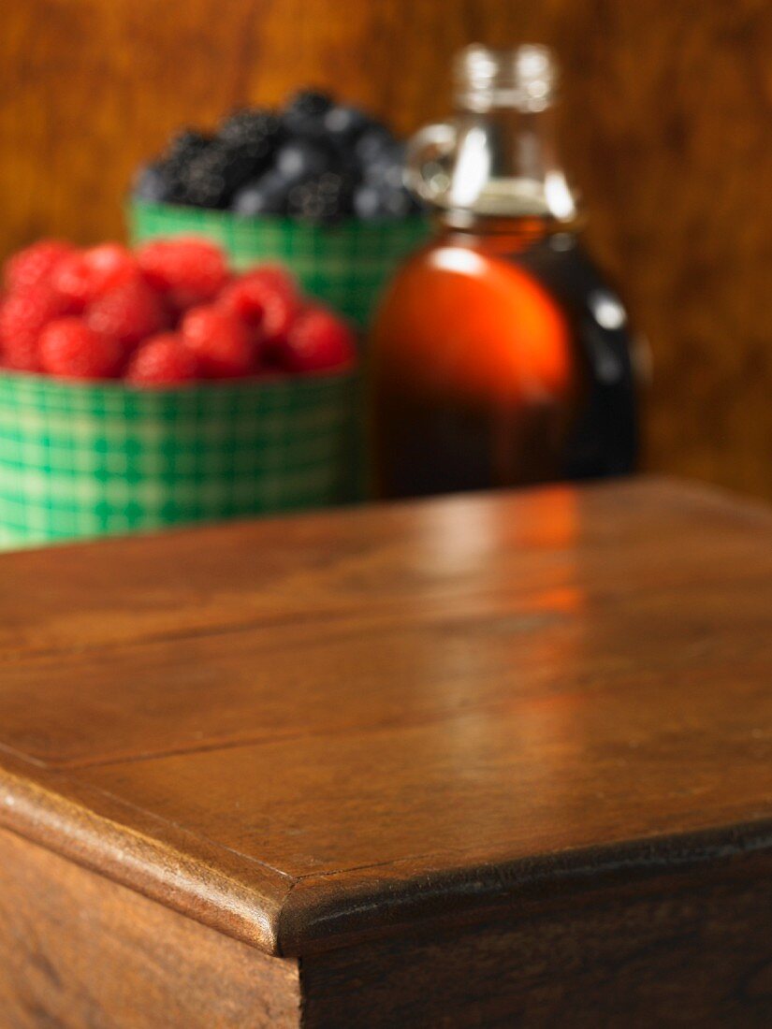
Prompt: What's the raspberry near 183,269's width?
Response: ~1.0 in.

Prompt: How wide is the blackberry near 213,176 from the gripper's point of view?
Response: ~0.8 in.

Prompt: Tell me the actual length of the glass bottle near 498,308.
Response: ~6.1 in.

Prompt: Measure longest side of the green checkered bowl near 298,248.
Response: ~4.1 in.

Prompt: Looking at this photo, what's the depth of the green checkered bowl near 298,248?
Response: ~37.3 in.

